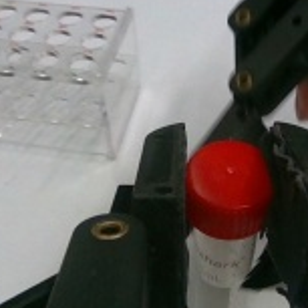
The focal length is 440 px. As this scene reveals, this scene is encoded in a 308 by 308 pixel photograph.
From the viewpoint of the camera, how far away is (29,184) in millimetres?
298

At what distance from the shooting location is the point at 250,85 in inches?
5.16

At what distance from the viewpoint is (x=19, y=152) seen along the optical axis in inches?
12.51

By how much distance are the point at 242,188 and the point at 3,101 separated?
23.2 cm

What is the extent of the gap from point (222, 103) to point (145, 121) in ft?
0.204

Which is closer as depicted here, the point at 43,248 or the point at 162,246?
the point at 162,246

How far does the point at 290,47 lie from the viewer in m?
0.129

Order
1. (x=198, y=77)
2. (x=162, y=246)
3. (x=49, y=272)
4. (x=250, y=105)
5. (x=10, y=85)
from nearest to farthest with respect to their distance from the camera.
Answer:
(x=162, y=246), (x=250, y=105), (x=49, y=272), (x=10, y=85), (x=198, y=77)

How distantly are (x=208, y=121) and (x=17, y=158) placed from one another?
140 mm

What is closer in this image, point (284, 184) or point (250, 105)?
point (284, 184)

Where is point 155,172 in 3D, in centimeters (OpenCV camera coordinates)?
(0.1, 0.3, 8.3)

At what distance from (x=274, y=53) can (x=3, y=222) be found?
0.211 meters

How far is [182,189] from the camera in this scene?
78 mm

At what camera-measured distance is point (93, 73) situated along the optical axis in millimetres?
262

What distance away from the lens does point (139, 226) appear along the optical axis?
0.236 ft

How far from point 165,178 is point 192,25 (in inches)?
14.12

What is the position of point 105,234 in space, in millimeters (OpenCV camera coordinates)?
(-8, 13, 72)

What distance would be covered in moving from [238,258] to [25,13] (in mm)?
268

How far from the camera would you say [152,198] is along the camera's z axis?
74 mm

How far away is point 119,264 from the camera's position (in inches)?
2.51

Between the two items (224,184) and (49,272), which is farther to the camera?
(49,272)

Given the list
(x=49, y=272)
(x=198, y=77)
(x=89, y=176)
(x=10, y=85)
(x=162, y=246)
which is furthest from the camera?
(x=198, y=77)

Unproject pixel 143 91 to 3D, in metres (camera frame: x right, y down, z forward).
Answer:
(-0.007, -0.051, 0.356)
